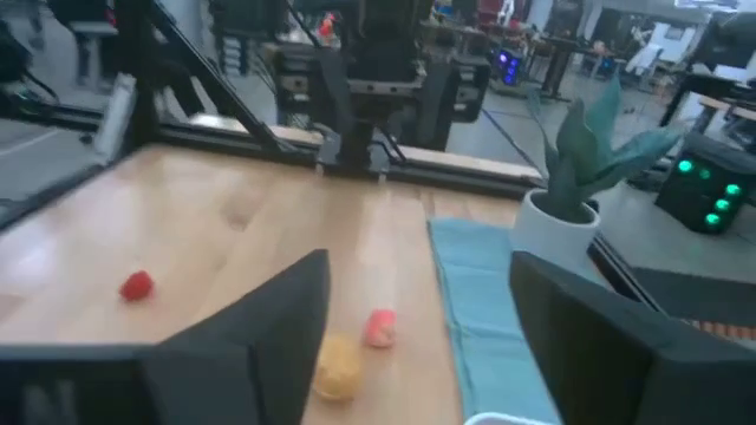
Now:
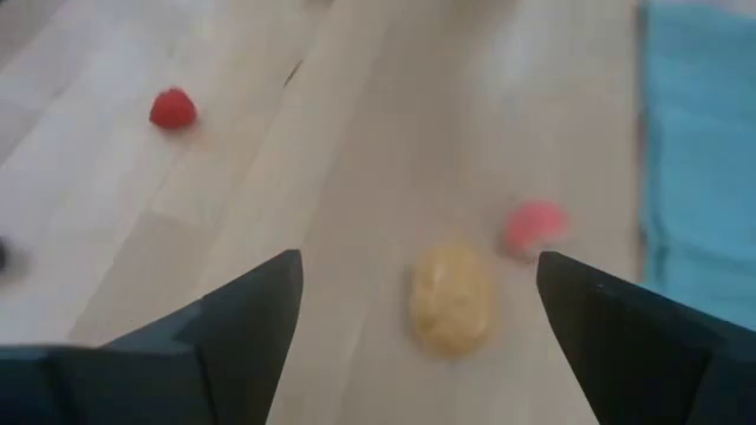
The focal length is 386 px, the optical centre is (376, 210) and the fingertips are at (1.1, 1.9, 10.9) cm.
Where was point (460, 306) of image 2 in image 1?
[345, 372]
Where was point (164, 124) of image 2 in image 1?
[130, 296]
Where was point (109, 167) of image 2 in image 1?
[82, 324]
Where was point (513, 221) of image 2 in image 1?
[370, 321]
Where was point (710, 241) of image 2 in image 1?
[484, 326]
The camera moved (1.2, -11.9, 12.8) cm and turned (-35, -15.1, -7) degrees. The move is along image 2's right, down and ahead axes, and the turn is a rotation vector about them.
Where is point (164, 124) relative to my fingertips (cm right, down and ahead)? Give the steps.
Same point in image 1: (130, 296)
Lens distortion: small
Without the rotation = (130, 296) rotated by (35, 15.1, 7) degrees = (251, 30)
Parallax in y = 30 − 124 = -94 px
Pixels from centre = 30 − 210 = -180 px
Depth = (focal length × move down − pixels from centre × move ahead) / parallax = (386 × (-11.9) − (-180) × 12.8) / (-94) = (-4593.4 − (-2304)) / (-94) = -2289.4 / (-94) = 24.4 cm
Right of the camera = (x − centre x) × depth / focal length = (164 − 376) × 24.4 / 386 = -13.4 cm
Down from the camera = (y − centre y) × depth / focal length = (124 − 210) × 24.4 / 386 = -5.4 cm
Offset = (right, down, depth) − fingertips = (-13.4, -5.4, 24.4) − (1.1, 1.9, 10.9) = (-14.5, -7.3, 13.5) cm
Between the fingers? no
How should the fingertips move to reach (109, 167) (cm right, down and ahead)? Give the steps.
Same point in image 1: (82, 324)
Lens distortion: small
Without the rotation = (82, 324) rotated by (35, 15.1, 7) degrees = (217, 53)
Parallax in y = 53 − 167 = -114 px
Pixels from centre = 53 − 210 = -157 px
Depth = (focal length × move down − pixels from centre × move ahead) / parallax = (386 × (-11.9) − (-157) × 12.8) / (-114) = (-4593.4 − (-2009.6)) / (-114) = -2583.8 / (-114) = 22.7 cm
Right of the camera ≈ -15.9 cm
Down from the camera ≈ -2.6 cm
Offset = (right, down, depth) − fingertips = (-15.9, -2.6, 22.7) − (1.1, 1.9, 10.9) = (-17.0, -4.5, 11.8) cm
Between the fingers? no
